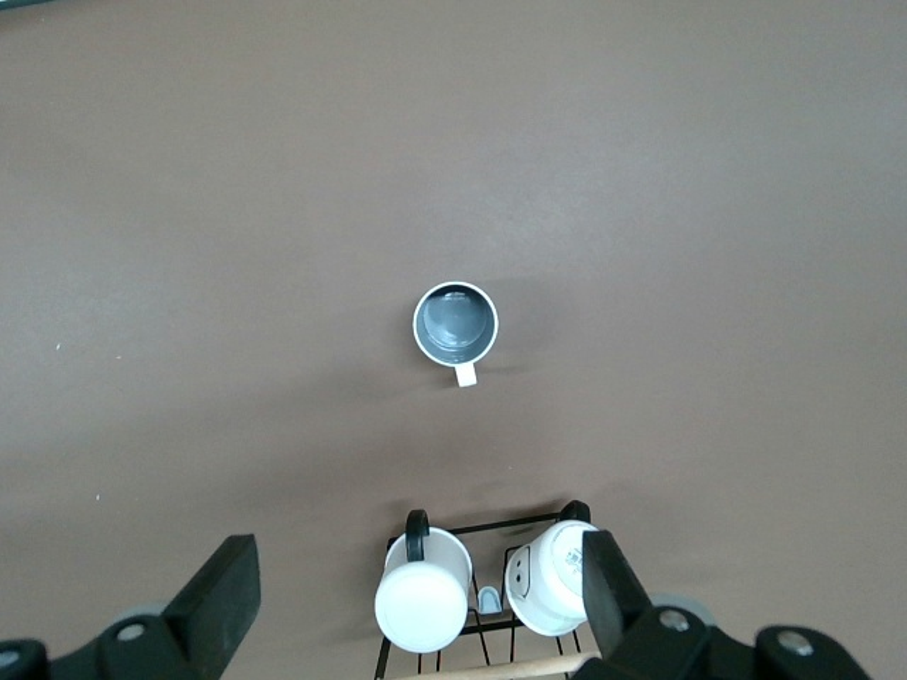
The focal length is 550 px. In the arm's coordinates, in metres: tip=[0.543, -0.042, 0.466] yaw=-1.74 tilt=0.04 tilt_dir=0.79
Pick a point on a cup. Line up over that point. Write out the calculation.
Cup: at (423, 588)
Going straight down, the gripper lands at: (454, 365)
Error right in the image ~ -0.030 m
Error up in the image ~ -0.198 m
Image right, in the arm's axes = (cos(yaw), sin(yaw)) = (cos(-1.74), sin(-1.74)) = (-0.168, -0.986)
Image up, in the arm's axes = (-sin(yaw), cos(yaw)) = (0.986, -0.168)
Move = error right * image right + error up * image up = -0.030 * (-0.168, -0.986) + (-0.198) * (0.986, -0.168) = (-0.190, 0.063) m
New position = tip + move = (0.543, -0.042) + (-0.190, 0.063) = (0.353, 0.021) m
Distance to move = sqrt((-0.190)**2 + 0.063**2) = 0.200 m
Already lined up (within 0.02 m)? 0.200 >= 0.02, so no
